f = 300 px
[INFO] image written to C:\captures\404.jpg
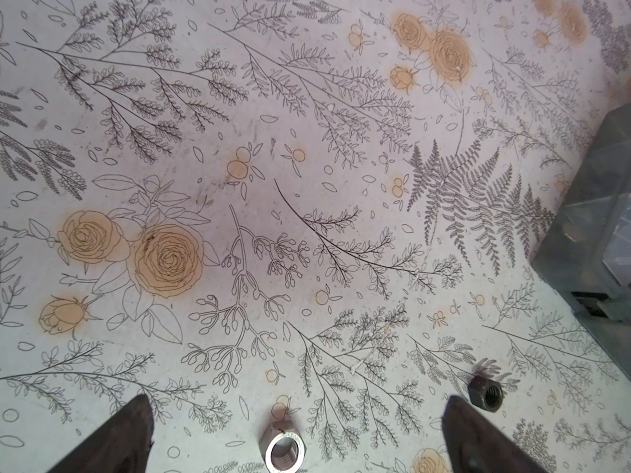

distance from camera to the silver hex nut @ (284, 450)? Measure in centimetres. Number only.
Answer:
17.4
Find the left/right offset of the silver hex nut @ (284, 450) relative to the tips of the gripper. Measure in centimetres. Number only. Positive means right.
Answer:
-0.8
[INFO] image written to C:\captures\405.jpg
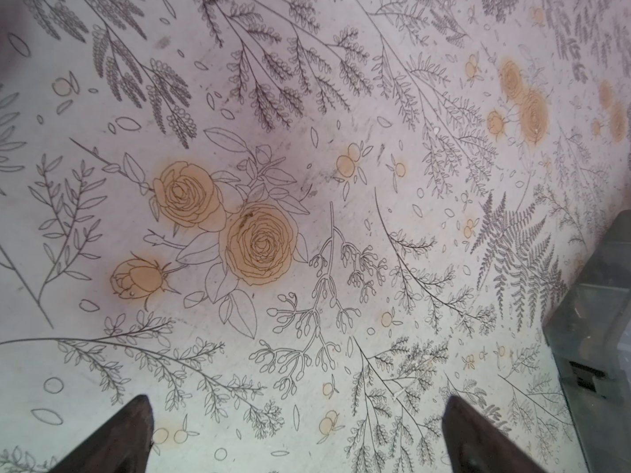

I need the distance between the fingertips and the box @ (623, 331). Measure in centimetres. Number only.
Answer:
29.6
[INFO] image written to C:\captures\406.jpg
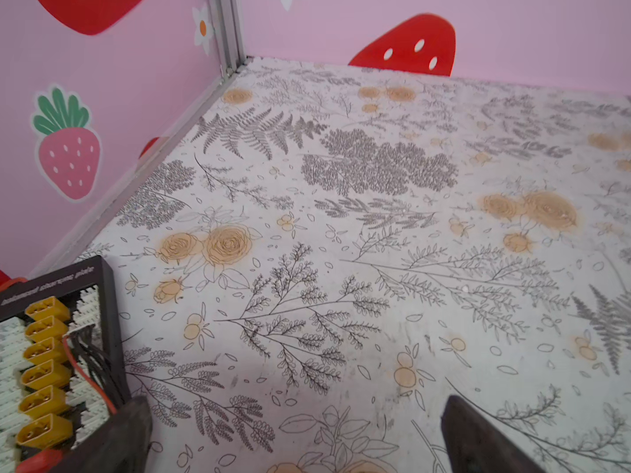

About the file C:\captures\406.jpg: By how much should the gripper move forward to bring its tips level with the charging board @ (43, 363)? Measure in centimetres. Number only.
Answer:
6.5
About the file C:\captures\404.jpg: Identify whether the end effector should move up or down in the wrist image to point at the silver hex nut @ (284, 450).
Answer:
down
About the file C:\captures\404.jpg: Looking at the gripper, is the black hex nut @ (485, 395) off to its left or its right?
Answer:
right
